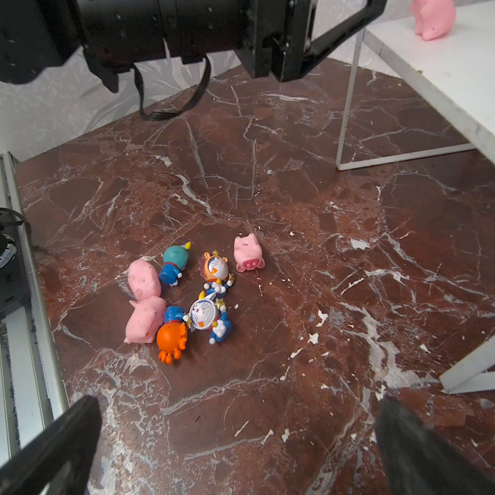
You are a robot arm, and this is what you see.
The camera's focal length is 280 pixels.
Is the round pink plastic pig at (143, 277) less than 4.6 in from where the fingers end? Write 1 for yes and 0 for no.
0

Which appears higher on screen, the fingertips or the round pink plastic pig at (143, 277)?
the round pink plastic pig at (143, 277)

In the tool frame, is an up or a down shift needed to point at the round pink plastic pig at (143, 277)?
down

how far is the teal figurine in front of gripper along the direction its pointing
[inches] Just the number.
8.8

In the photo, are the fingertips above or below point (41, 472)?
above

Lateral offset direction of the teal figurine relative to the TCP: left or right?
left

